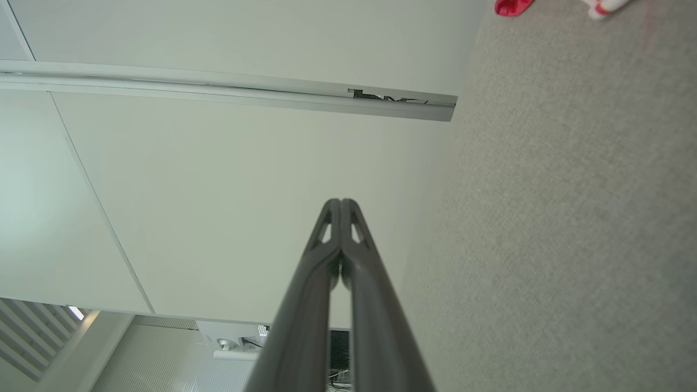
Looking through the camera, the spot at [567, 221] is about 17.2 cm away.
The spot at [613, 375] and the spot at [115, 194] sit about 110.6 cm from each other.
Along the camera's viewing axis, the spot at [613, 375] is 13.8 cm out.
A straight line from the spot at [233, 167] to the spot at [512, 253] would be 72.8 cm long.
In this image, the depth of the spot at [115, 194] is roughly 82.9 cm.
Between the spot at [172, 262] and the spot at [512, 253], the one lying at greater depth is the spot at [172, 262].
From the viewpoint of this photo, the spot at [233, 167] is 77.3 cm away.
